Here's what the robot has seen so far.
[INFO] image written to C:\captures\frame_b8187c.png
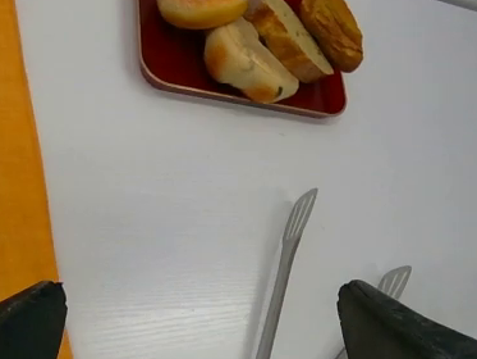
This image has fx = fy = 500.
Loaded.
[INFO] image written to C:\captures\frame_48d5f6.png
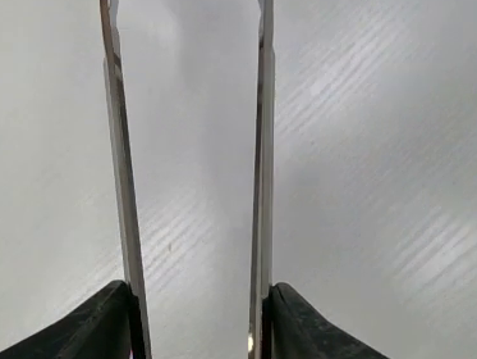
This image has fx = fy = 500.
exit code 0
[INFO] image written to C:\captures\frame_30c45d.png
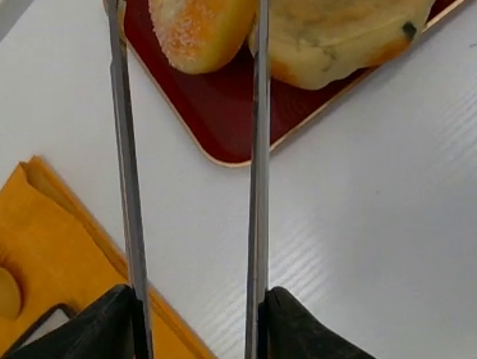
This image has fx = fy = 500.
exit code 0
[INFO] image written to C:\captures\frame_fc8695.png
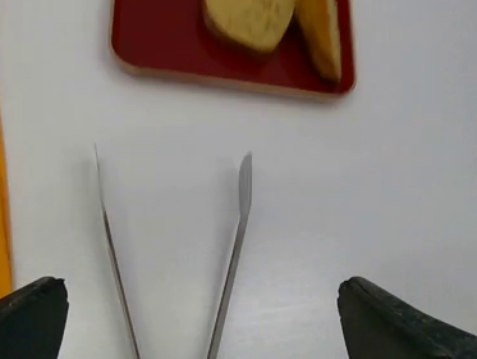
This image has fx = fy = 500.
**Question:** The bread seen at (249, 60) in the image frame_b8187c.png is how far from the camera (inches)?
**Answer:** 18.3 in.

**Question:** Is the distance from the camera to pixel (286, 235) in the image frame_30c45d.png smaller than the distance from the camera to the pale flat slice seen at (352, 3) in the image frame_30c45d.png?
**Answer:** Nope.

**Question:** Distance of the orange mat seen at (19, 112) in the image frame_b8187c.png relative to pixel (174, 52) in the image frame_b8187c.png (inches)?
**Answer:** 6.4 in.

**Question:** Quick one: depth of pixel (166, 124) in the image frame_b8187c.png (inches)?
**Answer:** 18.5 in.

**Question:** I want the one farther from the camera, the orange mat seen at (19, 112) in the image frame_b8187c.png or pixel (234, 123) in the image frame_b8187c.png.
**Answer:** Pixel (234, 123) in the image frame_b8187c.png.

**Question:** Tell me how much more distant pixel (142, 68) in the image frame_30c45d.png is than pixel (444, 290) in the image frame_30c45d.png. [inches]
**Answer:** 1.7 in.

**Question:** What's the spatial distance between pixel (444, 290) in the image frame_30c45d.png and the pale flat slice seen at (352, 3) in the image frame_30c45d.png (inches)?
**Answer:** 6.5 in.

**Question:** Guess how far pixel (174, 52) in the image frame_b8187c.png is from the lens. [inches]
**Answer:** 19.5 in.

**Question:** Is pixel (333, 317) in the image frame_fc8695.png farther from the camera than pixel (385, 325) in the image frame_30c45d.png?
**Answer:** Yep.

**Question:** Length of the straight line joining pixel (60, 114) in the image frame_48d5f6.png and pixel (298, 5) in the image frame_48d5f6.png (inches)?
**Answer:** 5.2 in.

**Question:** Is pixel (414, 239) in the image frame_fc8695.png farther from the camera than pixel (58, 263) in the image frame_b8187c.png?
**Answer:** Yep.

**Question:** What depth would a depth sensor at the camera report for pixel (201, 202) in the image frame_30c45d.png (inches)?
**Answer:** 13.2 in.

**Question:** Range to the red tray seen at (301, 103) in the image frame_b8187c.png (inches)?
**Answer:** 21.7 in.

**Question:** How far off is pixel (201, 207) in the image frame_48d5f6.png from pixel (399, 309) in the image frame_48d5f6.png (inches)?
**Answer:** 4.4 in.

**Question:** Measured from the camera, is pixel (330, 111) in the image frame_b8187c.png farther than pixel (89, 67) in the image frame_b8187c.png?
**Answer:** Yep.

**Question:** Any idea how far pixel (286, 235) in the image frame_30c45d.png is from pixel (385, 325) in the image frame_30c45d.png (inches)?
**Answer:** 3.2 in.

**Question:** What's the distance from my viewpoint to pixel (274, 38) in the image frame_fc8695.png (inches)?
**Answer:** 19.2 in.

